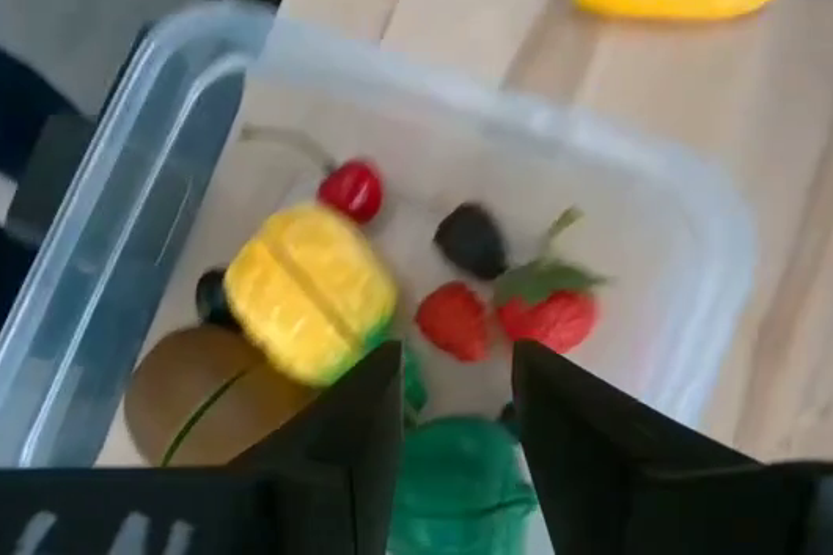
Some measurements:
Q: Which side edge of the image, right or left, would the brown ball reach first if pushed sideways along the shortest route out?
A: left
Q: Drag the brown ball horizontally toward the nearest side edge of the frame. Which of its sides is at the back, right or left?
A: right
